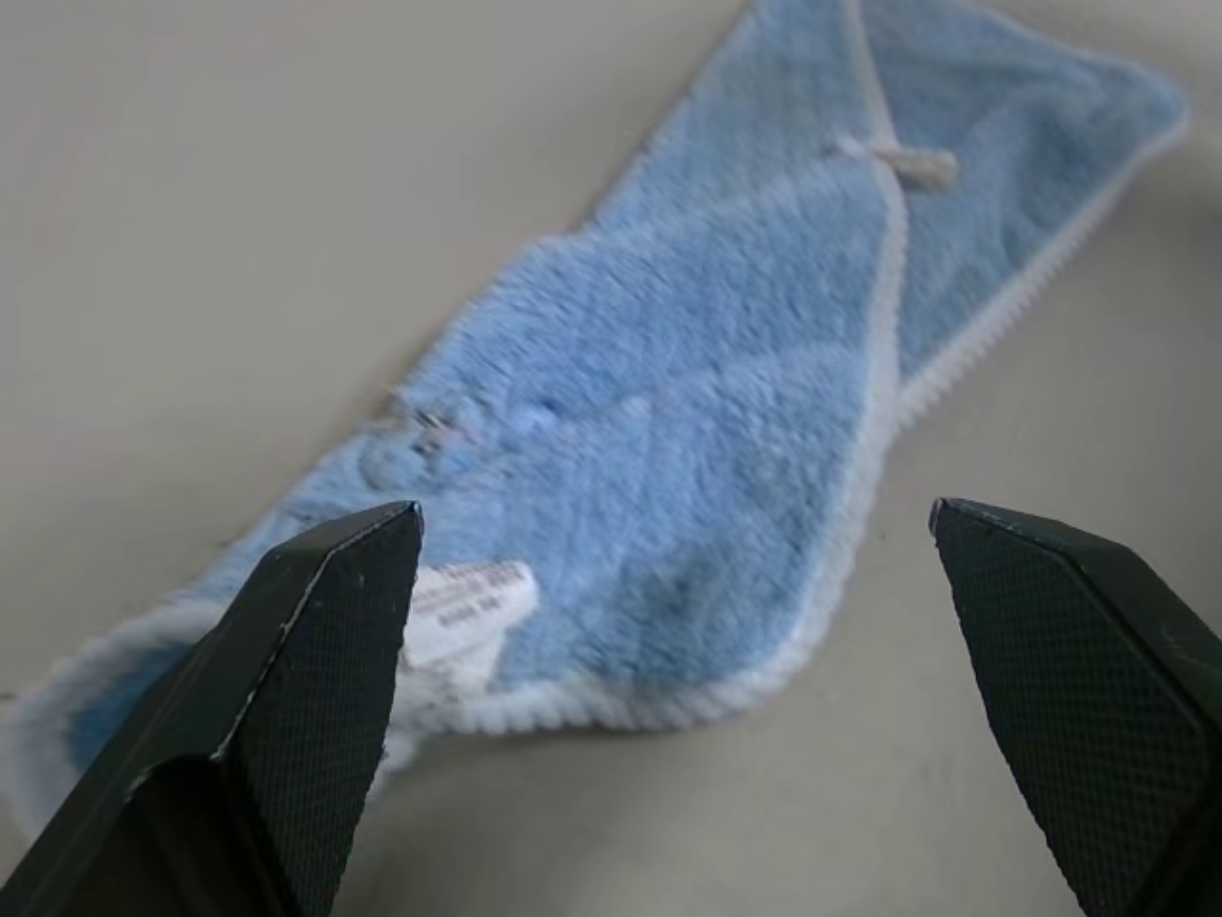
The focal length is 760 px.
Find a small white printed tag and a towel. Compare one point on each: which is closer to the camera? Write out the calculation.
Small white printed tag: at (464, 602), depth ≈ 13.1 cm
Towel: at (642, 438), depth ≈ 15.7 cm
Comparison: 13.1 < 15.7
Closer: small white printed tag
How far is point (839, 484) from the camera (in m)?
0.156
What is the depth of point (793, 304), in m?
0.182
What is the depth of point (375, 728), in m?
0.085
